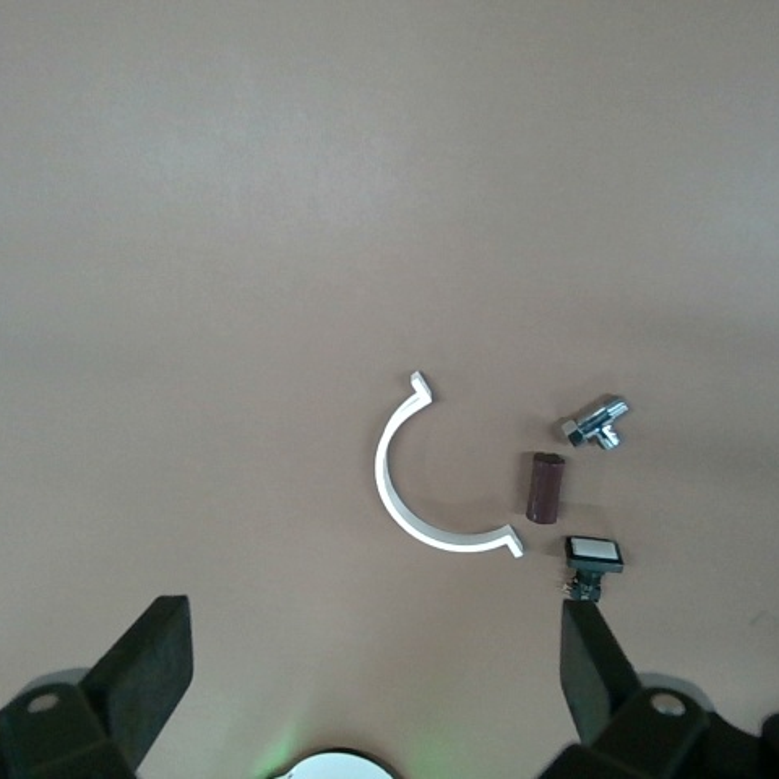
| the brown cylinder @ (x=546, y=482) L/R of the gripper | Right. |
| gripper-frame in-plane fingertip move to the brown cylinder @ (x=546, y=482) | Right 0.127 metres, down 0.051 metres. |
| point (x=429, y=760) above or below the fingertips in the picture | Below. |
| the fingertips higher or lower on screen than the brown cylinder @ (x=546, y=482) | Lower. |
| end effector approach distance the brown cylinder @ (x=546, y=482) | 0.402 metres. |
